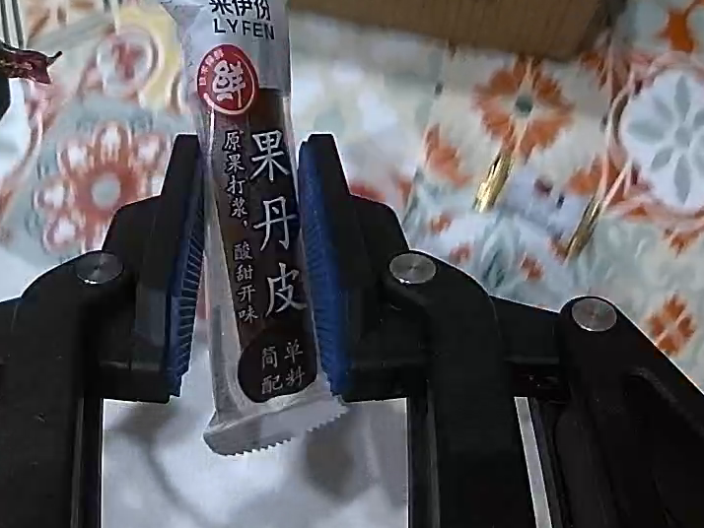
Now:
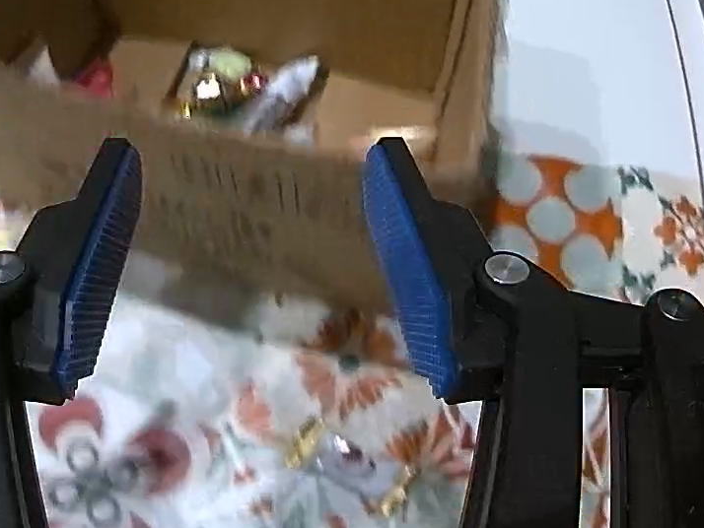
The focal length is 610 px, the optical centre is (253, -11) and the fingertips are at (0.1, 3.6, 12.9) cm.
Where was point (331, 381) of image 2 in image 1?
[510, 123]
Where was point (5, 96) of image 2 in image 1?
out of view
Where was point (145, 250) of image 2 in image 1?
[317, 13]
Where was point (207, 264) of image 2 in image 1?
[379, 18]
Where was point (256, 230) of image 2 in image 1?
out of view
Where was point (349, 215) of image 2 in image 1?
out of view
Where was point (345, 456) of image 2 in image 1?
[535, 188]
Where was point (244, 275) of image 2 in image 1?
[416, 26]
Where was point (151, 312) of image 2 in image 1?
[329, 69]
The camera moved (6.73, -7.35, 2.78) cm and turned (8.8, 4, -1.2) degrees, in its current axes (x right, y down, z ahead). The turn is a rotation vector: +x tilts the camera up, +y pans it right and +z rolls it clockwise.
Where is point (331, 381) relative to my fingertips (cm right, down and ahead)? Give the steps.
Same point in image 1: (510, 123)
Lens distortion: too large to triangulate
Estimated depth ≈ 23.9 cm
Right of the camera ≈ 3.7 cm
Down from the camera ≈ 18.3 cm
Offset = (right, down, depth) − fingertips = (3.7, 18.3, 23.9) − (0.1, 3.6, 12.9) = (3.6, 14.7, 11.0) cm
Would the fingertips close on that exact spot? no
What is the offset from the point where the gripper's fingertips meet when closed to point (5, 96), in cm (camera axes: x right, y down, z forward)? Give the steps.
Same point in image 1: out of view, so can't triangulate
Estimated depth ≈ 20.7 cm
Right of the camera ≈ -9.0 cm
Down from the camera ≈ 3.9 cm
Offset = (right, down, depth) − fingertips = (-9.0, 3.9, 20.7) − (0.1, 3.6, 12.9) = (-9.1, 0.3, 7.8) cm
Would the fingertips close on that exact spot? no
